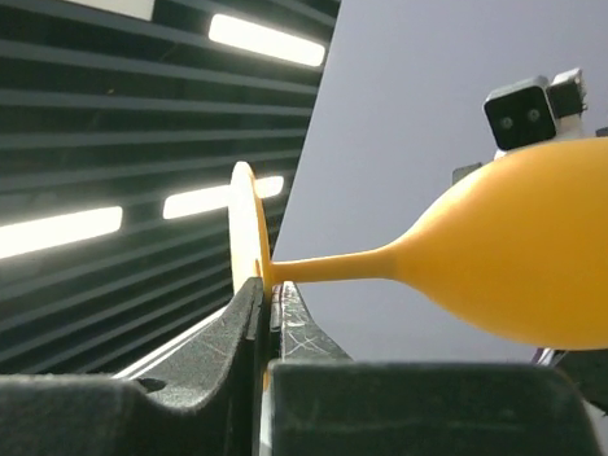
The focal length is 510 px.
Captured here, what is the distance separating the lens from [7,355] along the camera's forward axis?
73.37 inches

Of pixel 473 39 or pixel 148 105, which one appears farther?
pixel 148 105

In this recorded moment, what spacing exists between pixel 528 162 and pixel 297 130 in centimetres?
304.3

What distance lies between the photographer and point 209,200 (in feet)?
8.588

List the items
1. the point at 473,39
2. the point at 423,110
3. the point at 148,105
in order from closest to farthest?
the point at 473,39
the point at 423,110
the point at 148,105

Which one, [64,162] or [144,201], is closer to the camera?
[64,162]

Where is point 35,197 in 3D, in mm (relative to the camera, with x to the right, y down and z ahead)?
(-932, -106, 1740)

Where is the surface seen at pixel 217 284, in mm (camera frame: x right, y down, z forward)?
(-515, 332, 3007)

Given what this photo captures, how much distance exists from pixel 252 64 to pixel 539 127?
2308mm

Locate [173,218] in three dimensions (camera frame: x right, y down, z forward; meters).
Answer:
(-0.625, -0.047, 2.417)

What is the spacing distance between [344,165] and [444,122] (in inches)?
6.80

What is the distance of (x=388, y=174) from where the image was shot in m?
0.804

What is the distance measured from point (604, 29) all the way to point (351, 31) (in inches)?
13.38

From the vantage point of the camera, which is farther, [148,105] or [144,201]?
[144,201]

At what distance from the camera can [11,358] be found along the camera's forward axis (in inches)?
74.08

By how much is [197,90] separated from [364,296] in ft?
5.559

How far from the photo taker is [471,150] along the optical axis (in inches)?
29.05

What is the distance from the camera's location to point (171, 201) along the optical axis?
7.760ft

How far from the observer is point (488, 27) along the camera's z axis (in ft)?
2.276

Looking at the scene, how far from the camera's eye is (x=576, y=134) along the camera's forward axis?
353 millimetres

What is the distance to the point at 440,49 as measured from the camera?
2.391 ft

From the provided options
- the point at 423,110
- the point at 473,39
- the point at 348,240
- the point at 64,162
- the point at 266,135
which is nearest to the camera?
the point at 473,39

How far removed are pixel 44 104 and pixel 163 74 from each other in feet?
1.778
